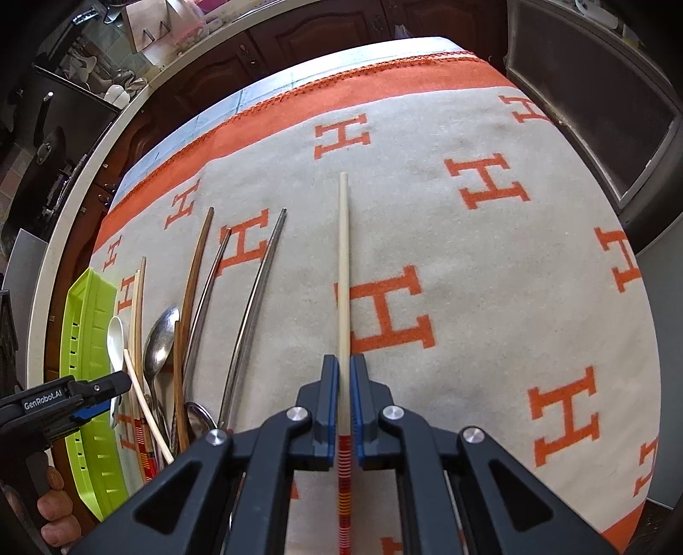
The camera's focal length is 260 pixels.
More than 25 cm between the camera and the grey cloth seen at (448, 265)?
No

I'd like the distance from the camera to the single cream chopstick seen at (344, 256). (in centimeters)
Maybe 14.5 cm.

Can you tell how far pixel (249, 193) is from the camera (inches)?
The depth is 7.6 in.

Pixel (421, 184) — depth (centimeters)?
About 14.9 cm.

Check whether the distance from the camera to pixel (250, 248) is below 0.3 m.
Yes

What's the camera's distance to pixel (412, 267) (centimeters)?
About 13.6 cm.

